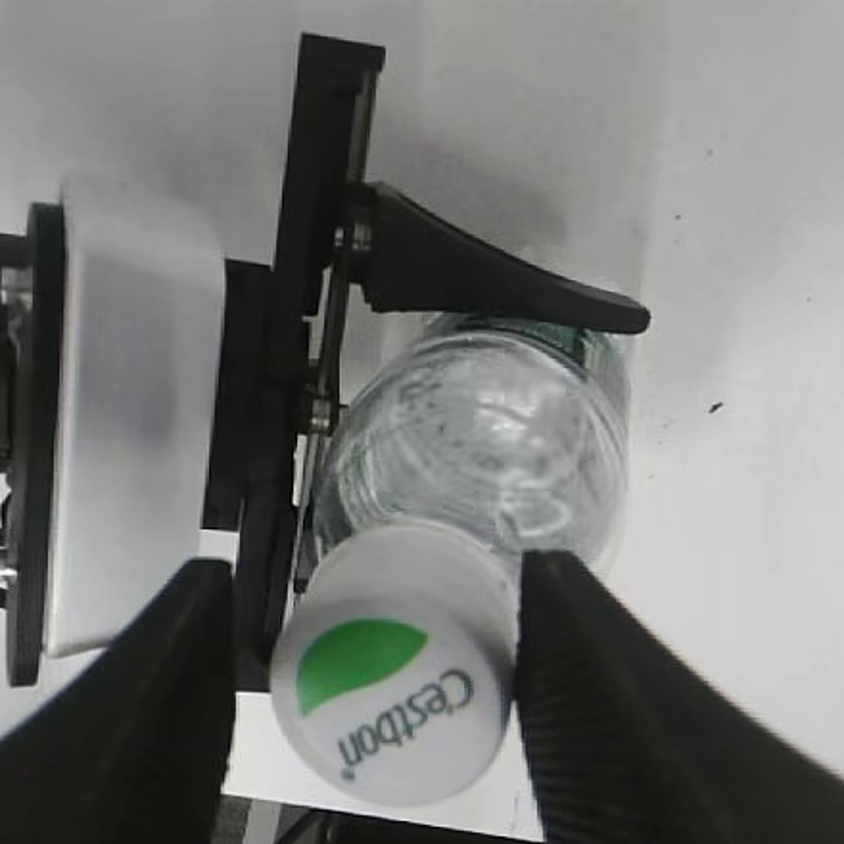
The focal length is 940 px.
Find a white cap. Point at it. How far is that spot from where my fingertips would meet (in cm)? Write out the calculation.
Where the fingertips would meet: pixel (378, 621), depth ≈ 12.1 cm
White cap: pixel (392, 666), depth ≈ 11.1 cm
Forward = object depth − fingertip depth = 11.1 − 12.1 = -1.0 cm
Right of the fingertips ≈ 0.2 cm
Down from the fingertips ≈ 0.3 cm
Distance = √(forward² + right² + down²) = √((-1.0)² + 0.2² + 0.3²) = 1.1 cm
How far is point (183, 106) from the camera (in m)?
0.271
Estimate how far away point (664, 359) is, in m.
0.282
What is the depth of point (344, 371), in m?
0.288
